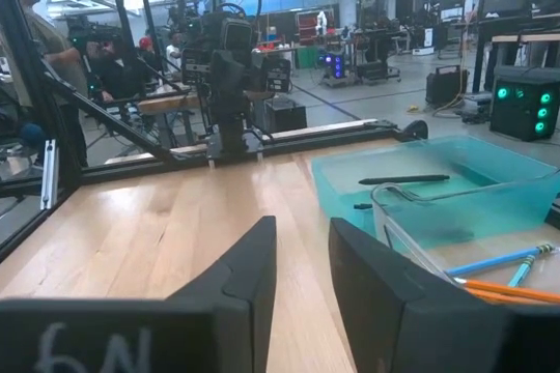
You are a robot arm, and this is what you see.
(1) To have my jaws aim straight at the light-blue pencil seen at (520, 276), which way in my camera view: up or down?
Solution: down
(2) How far ahead of the fingertips is the light-blue pencil seen at (520, 276), measured along the gripper's pointing direction? Report lengths in m. Leave out the unit.
Solution: 0.172
(3) Where's the light-blue pencil seen at (520, 276) relative to the claw, left or right?
Solution: right
